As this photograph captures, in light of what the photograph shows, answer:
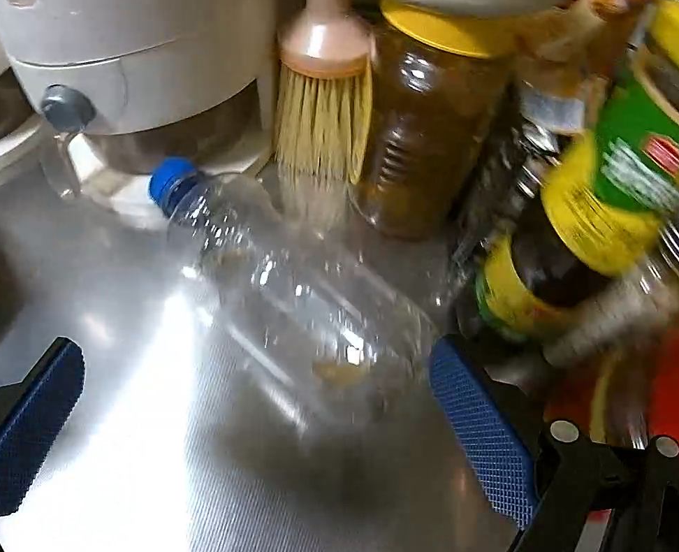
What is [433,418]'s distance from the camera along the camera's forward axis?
20.4 cm

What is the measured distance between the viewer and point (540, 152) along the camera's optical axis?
0.525ft

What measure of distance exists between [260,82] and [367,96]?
68 millimetres

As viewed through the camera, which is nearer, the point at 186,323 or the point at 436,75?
the point at 436,75

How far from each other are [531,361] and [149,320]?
20.9 centimetres

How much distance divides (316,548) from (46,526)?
13.0 cm

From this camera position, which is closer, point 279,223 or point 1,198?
point 279,223

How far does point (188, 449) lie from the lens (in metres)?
0.182

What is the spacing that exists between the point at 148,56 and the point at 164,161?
7.0 cm

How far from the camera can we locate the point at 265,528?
0.559 feet

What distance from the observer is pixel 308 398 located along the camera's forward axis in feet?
0.645

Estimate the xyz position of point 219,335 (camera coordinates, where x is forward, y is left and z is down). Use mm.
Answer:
(210, 60, 31)

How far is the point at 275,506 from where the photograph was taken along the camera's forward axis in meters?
0.176

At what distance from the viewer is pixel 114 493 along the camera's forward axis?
0.165 meters

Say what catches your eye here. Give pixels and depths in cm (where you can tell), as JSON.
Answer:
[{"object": "pink-handled brush", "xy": [324, 93], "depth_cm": 20.7}, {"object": "yellow-lidded jar", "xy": [429, 121], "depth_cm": 17.2}, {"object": "empty clear plastic bottle", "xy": [296, 295]}]

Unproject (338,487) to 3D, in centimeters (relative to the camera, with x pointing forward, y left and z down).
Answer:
(18.4, -0.4, 9.8)

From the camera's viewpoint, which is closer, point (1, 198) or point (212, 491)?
point (212, 491)

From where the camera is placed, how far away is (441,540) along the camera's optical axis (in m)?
0.176
